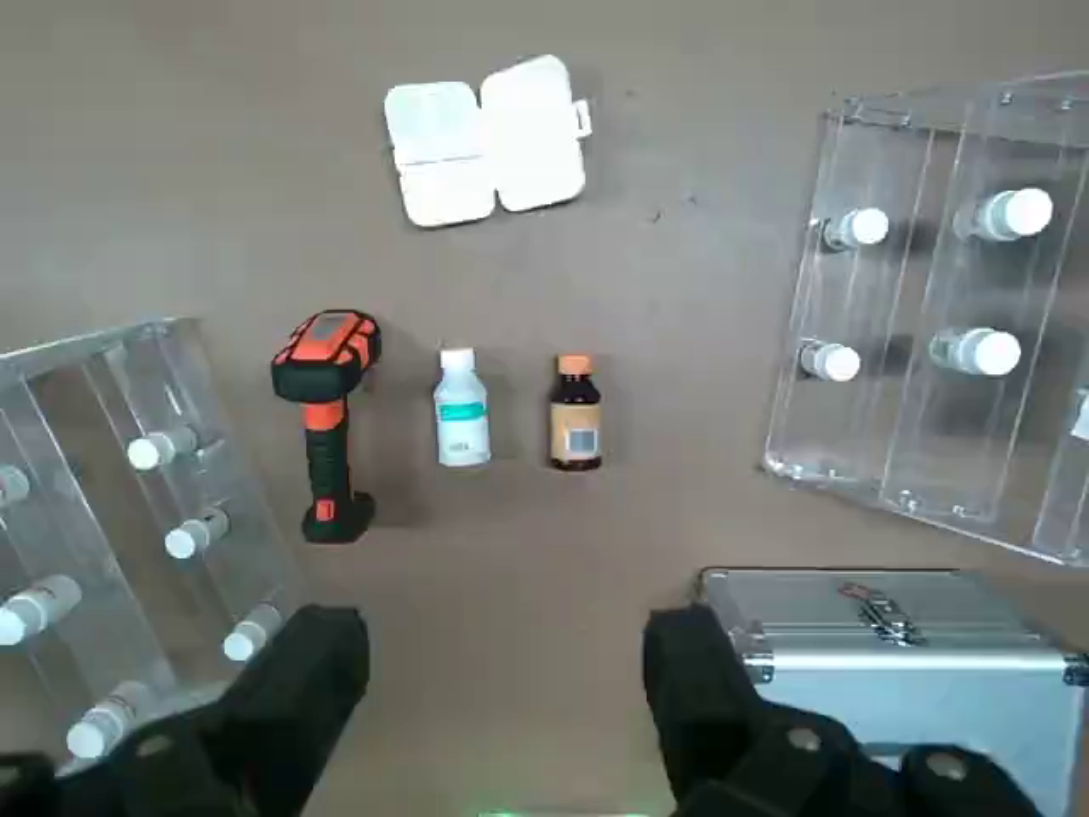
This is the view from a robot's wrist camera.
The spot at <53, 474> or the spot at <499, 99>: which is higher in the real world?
the spot at <53, 474>

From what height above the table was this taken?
about 0.585 m

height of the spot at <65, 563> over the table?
about 0.091 m

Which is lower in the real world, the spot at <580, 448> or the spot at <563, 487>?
the spot at <563, 487>

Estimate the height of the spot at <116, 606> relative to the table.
about 0.090 m

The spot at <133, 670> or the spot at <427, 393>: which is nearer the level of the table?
the spot at <427, 393>

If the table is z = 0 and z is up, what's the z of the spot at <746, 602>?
about 0.071 m

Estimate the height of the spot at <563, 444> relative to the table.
about 0.038 m

